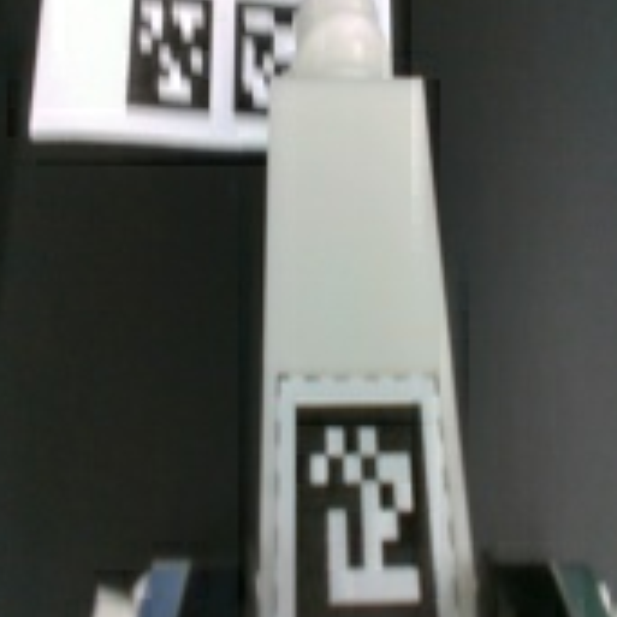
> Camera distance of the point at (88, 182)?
The point at (88, 182) sits about 32.7 centimetres away.
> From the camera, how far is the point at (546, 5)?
The point at (546, 5) sits about 37.5 centimetres away.
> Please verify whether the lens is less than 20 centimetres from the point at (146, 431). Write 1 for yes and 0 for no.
0
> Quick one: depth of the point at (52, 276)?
About 31.7 centimetres.
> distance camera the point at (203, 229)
That's 32.8 centimetres.
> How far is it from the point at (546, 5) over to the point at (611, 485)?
I get 18.0 centimetres.
